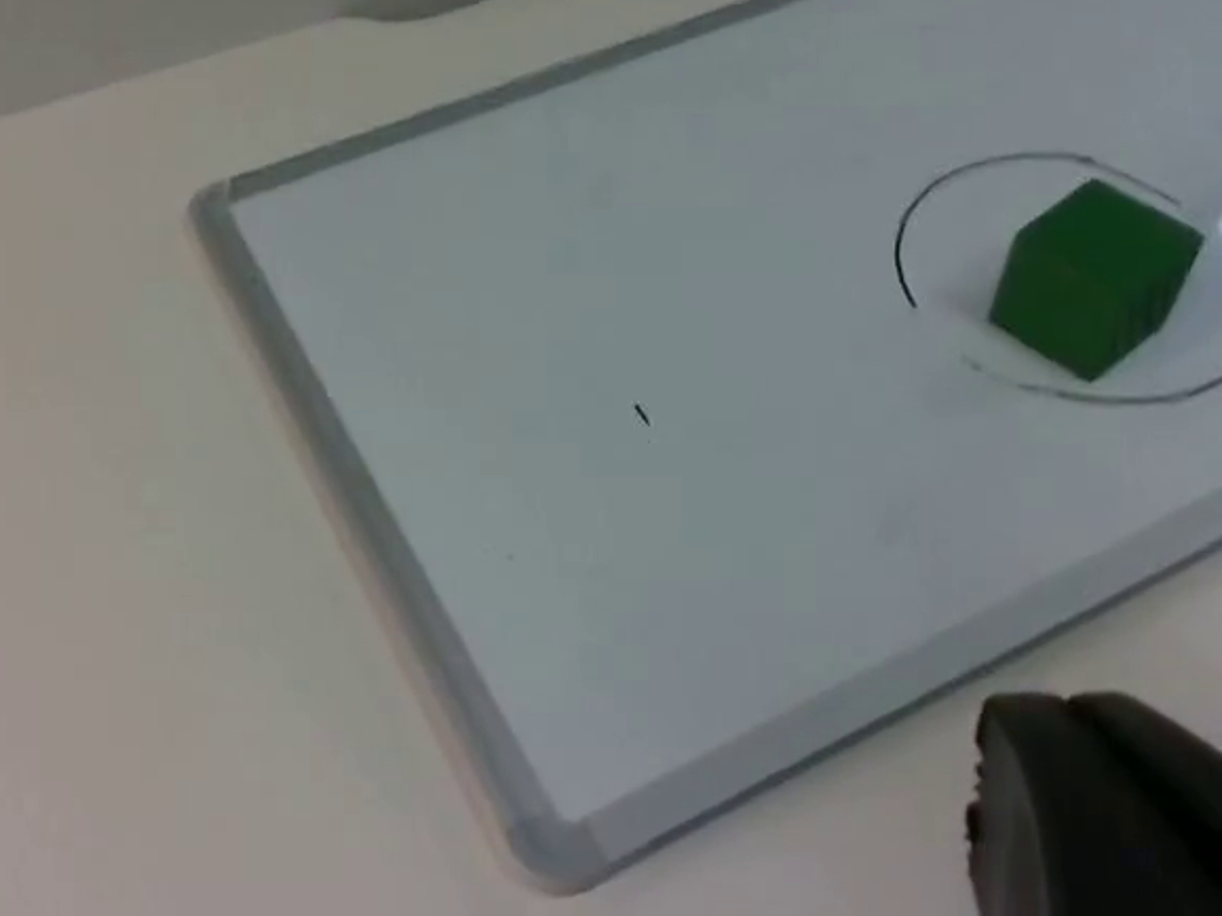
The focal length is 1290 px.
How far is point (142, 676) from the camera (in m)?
0.45
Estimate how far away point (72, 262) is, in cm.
60.3
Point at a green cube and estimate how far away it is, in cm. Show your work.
Pixel: (1098, 271)
Endpoints: (1050, 357), (1132, 197)
Size in pixels = sqrt((1132 - 1050)**2 + (357 - 197)**2) = 180 px
Actual size ~ 6.7 cm
Depth = focal length * actual size / size in pixels = 1290 * 6.7 / 180 = 48.0 cm
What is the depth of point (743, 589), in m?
0.46
